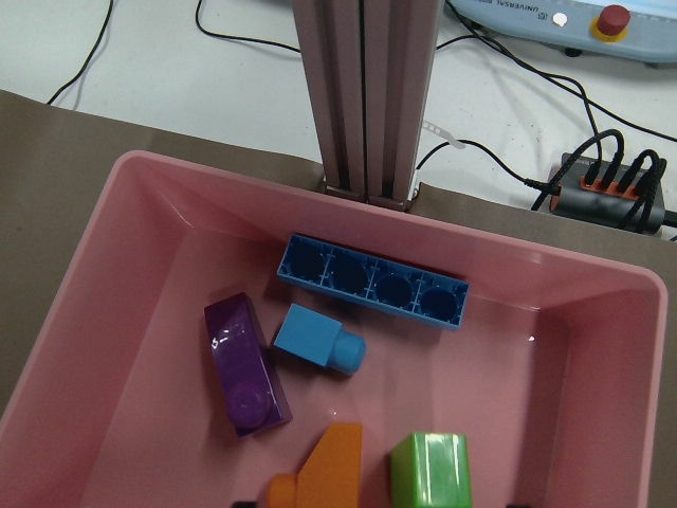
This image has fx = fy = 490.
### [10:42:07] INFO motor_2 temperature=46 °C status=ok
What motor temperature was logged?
The logged motor temperature was 46 °C.

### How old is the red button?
I can't tell its age from a photo.

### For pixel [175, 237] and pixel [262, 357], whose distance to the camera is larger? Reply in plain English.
Given pixel [175, 237] and pixel [262, 357], the farther one from the lens is pixel [175, 237].

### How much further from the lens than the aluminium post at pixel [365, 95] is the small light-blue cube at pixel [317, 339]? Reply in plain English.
The extra depth of the small light-blue cube at pixel [317, 339] over the aluminium post at pixel [365, 95] is 7.3 centimetres.

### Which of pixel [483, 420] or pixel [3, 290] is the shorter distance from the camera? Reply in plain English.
Between pixel [3, 290] and pixel [483, 420], the nearer to the camera turns out to be pixel [483, 420].

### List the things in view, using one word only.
Blocks

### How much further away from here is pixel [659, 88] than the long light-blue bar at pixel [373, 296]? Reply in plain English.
The offset in depth of pixel [659, 88] relative to the long light-blue bar at pixel [373, 296] is 18.8 centimetres.

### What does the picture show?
A pink bin holds several colourful plastic blocks, with a metal post and black cables behind it.

